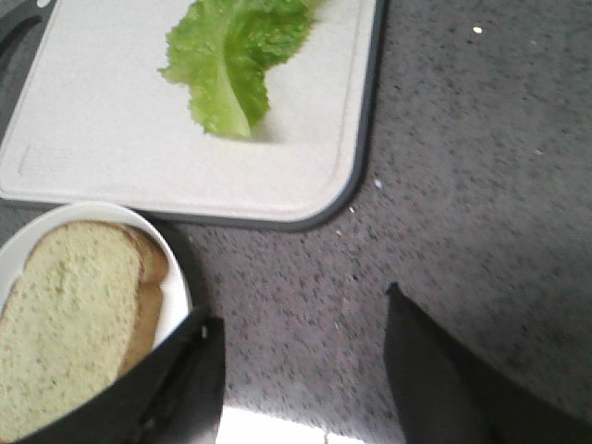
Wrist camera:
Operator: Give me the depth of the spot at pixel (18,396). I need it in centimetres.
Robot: It's 26.9 centimetres away.
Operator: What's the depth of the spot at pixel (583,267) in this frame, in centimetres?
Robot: Looks like 21.5 centimetres.
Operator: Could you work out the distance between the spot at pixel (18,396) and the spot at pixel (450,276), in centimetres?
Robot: It comes to 25.5 centimetres.
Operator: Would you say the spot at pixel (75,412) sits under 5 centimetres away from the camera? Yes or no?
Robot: no
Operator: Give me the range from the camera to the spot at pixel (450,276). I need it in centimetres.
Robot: Depth: 23.3 centimetres.
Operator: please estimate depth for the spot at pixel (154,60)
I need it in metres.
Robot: Roughly 0.356 metres.
